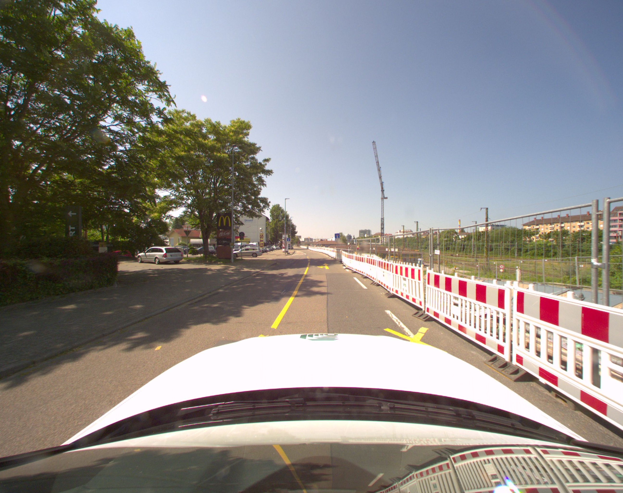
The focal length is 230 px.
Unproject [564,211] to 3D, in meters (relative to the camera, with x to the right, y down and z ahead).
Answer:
(2.80, -0.37, 2.62)

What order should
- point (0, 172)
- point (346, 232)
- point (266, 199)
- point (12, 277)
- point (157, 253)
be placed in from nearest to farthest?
point (12, 277) < point (0, 172) < point (157, 253) < point (266, 199) < point (346, 232)

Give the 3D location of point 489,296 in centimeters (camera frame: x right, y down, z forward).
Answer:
(242, 70, 325)

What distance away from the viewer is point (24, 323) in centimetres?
459

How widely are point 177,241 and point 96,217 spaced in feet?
219

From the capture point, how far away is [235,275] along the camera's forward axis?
510 inches

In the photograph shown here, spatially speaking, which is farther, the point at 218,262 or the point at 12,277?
the point at 218,262

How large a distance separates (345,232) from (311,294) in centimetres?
2088

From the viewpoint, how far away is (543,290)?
15.5 metres

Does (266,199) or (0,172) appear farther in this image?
(266,199)

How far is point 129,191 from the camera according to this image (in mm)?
9338

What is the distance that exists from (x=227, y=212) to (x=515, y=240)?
25.1 metres

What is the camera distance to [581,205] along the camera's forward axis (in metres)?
2.44

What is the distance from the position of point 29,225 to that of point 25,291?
17.1 ft

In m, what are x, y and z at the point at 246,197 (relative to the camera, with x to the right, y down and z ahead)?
(-6.78, -4.55, 22.65)

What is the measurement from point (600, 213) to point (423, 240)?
425cm

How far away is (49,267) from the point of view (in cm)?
632

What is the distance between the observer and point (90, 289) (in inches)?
297

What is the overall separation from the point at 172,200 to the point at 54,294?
1736 cm

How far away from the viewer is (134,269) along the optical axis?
1533 centimetres

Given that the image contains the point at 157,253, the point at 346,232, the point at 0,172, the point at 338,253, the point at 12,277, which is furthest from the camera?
the point at 346,232

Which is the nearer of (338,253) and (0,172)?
(0,172)

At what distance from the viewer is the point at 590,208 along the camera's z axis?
7.77 feet
